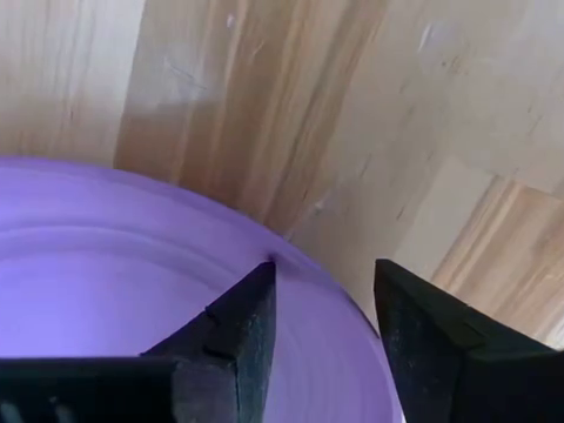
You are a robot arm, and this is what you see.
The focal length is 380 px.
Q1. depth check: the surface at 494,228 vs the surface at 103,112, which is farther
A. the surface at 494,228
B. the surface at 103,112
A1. A

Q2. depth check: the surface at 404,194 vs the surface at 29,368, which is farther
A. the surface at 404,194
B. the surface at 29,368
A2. A

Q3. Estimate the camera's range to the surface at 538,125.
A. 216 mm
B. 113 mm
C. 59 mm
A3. B

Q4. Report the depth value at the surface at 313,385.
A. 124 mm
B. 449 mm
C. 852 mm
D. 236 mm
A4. A

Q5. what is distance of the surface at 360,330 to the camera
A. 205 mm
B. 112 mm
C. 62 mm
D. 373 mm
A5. B

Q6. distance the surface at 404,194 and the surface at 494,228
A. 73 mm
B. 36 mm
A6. B

